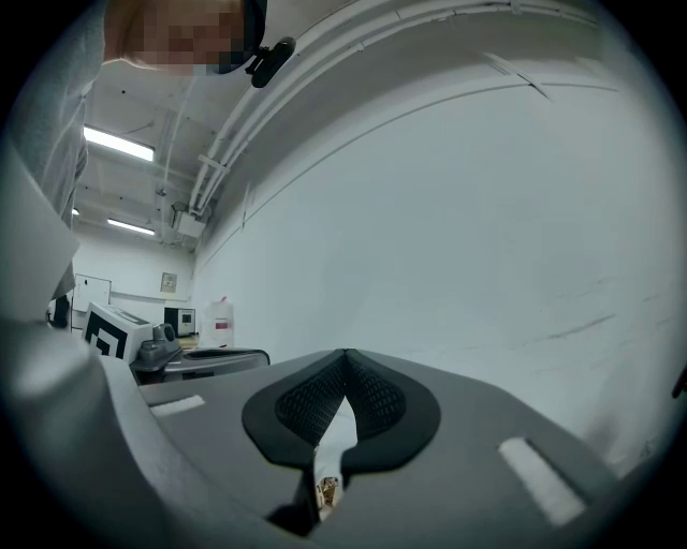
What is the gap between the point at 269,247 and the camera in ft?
3.581

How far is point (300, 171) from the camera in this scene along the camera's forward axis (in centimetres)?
107.4

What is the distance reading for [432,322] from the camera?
0.454 metres

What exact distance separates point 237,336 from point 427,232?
5.176ft

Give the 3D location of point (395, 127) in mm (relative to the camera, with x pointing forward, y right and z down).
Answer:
(665, 277, -757)

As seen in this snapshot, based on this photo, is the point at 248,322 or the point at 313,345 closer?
the point at 313,345

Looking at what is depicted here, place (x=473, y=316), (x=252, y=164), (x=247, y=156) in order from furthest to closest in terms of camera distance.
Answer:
(x=247, y=156) > (x=252, y=164) > (x=473, y=316)

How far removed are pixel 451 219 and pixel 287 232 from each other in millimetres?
899

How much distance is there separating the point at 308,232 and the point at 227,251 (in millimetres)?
1528

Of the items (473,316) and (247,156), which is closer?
(473,316)

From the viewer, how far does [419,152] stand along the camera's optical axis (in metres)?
0.574

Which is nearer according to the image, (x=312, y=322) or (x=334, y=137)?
(x=312, y=322)

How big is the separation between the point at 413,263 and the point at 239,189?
2.549m

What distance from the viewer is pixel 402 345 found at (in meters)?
0.488

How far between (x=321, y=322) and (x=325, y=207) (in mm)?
584

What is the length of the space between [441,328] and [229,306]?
167.0 centimetres

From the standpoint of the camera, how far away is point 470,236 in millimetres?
430

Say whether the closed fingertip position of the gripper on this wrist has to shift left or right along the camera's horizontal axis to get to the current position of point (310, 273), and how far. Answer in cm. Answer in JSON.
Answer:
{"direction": "left", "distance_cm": 15.6}

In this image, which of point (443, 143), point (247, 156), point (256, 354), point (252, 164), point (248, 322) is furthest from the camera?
point (247, 156)

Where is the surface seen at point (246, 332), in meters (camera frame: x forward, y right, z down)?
(1.114, -0.766, 0.502)

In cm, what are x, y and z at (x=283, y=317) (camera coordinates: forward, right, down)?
(85.8, -33.5, 27.4)

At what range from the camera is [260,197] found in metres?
1.413

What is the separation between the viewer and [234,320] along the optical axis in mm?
1294

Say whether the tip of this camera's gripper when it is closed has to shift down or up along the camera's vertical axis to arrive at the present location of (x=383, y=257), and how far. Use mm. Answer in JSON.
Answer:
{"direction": "up", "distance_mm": 97}

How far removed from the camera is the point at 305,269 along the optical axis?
82.5 centimetres

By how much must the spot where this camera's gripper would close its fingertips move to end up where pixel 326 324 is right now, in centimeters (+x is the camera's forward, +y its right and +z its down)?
(57.3, -6.5, 18.7)

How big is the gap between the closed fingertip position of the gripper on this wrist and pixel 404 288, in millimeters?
472
